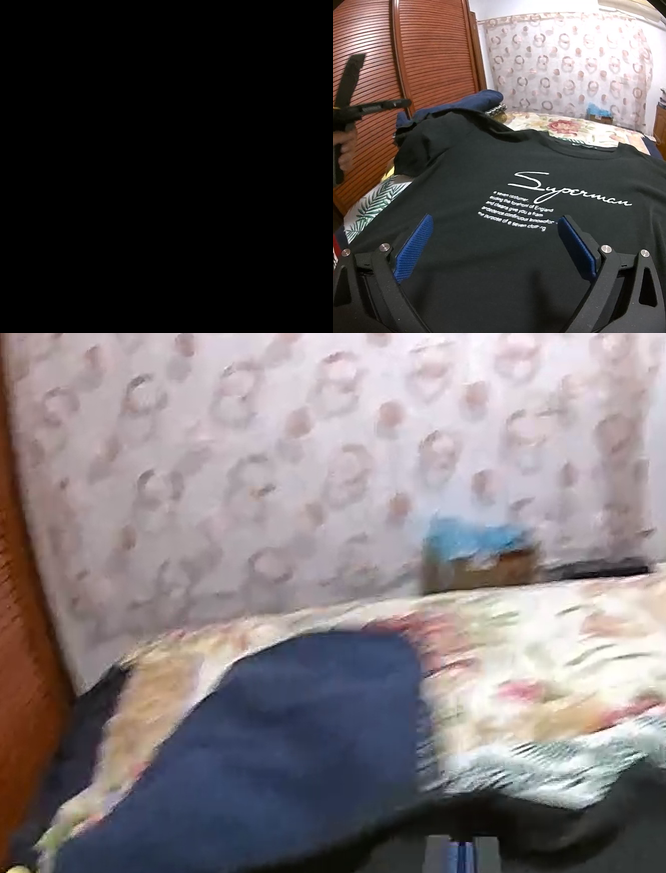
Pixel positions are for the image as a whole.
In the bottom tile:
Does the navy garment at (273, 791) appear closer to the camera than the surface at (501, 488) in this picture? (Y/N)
Y
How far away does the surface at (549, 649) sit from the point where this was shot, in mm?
Approximately 1144 mm.
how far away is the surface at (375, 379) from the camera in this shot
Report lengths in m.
The depth is 1.906 m.
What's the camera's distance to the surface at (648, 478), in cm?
It's 202.8 cm away.
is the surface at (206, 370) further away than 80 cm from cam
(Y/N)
Y
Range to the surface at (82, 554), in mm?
2001 mm.
